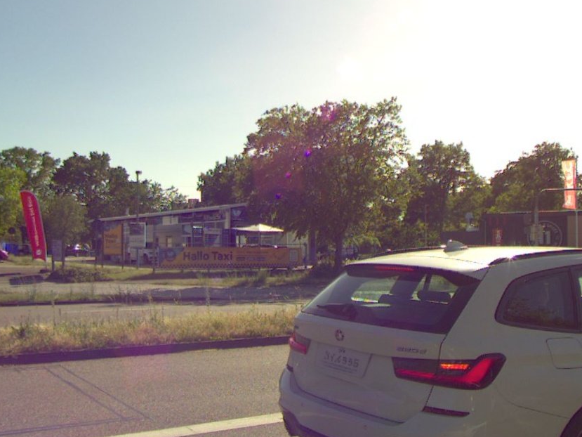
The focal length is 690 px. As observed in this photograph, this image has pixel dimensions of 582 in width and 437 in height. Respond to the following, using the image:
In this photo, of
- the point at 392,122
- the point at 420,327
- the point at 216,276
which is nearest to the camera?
the point at 420,327

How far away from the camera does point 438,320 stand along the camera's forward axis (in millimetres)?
3494

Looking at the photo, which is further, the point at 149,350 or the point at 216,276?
the point at 216,276

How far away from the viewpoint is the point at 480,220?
7983 cm

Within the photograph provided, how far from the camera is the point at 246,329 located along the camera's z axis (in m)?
10.1

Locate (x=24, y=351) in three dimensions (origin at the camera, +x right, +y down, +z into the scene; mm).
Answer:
(-3204, 1537, 8098)

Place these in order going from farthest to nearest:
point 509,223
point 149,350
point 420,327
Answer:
point 509,223 → point 149,350 → point 420,327

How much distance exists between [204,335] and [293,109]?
84.3ft

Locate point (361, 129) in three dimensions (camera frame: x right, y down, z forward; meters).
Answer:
(3.28, -4.04, 33.19)

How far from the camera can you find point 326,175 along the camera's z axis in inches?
1218

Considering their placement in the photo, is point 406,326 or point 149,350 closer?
point 406,326

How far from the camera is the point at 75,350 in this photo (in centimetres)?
844

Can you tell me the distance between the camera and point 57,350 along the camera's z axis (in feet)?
27.1

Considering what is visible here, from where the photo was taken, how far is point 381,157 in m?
34.3

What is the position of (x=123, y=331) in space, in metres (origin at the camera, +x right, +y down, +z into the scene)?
(-2.26, 1.46, 9.13)

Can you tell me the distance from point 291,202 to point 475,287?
92.2ft

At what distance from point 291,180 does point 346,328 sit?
27.2 metres

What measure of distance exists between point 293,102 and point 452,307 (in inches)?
1231

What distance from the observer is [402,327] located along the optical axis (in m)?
3.51

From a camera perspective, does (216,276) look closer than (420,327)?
No

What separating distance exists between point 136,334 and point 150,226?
42.5 meters

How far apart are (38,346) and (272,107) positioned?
81.0 ft

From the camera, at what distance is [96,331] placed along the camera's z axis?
9.00 m
